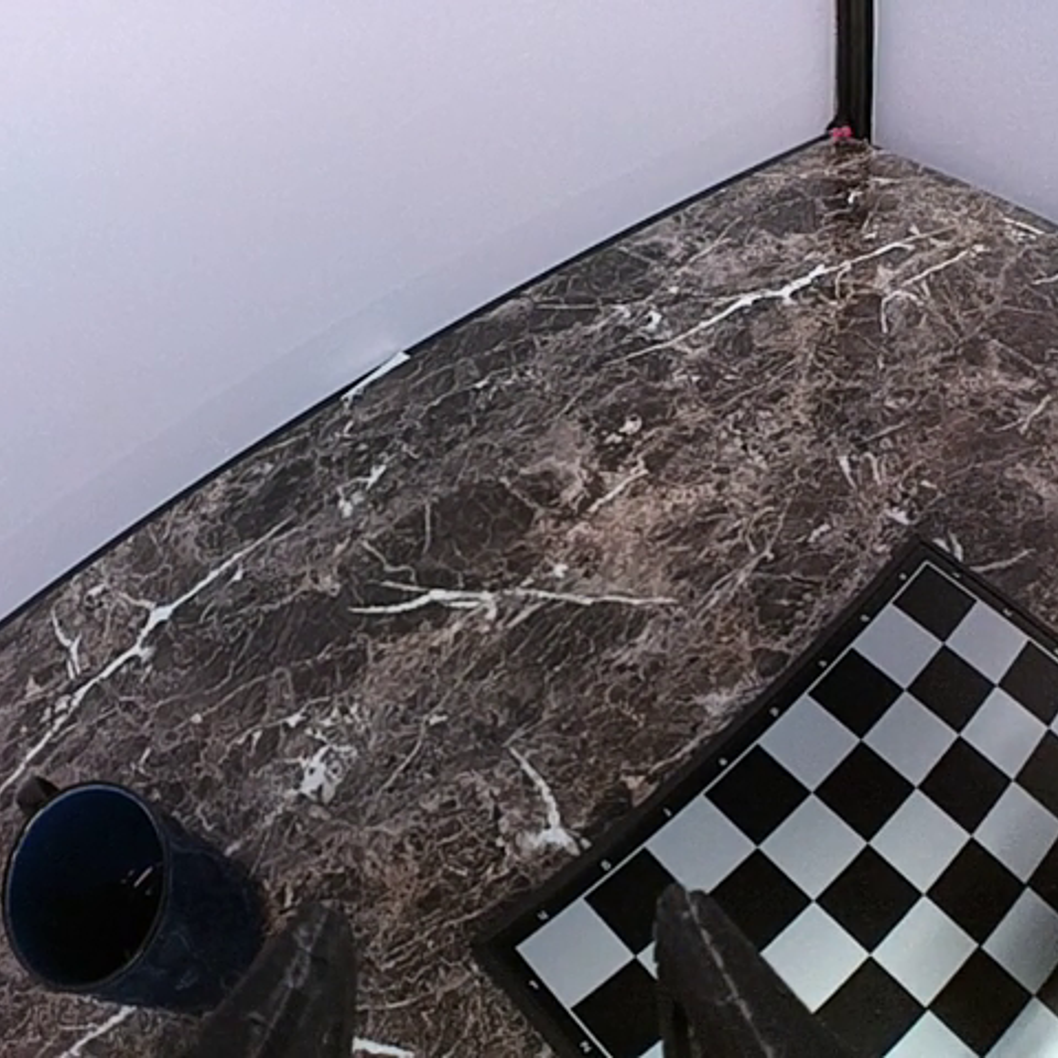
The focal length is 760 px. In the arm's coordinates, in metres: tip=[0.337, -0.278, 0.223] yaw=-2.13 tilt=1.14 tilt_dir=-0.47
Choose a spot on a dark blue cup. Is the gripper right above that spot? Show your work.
Dark blue cup: pixel (126, 909)
Where the gripper would land: (609, 1020)
Gap right in the picture ≈ -0.225 m
Gap up in the picture ≈ 0.044 m
Picture right, in the arm's axes = (cos(yaw), sin(yaw)) = (cos(-2.13), sin(-2.13)) = (-0.531, -0.848)
Picture up, in the arm's axes = (-sin(yaw), cos(yaw)) = (0.848, -0.531)
Move = gap right × picture right + gap up × picture up = -0.225 × (-0.531, -0.848) + 0.044 × (0.848, -0.531) = (0.157, 0.167) m
New position = tip + move = (0.337, -0.278) + (0.157, 0.167) = (0.494, -0.111) m
Length of the move = √(0.157² + 0.167²) = 0.229 m
Lined up (within 0.02 m)? 0.229 ≥ 0.02, so no
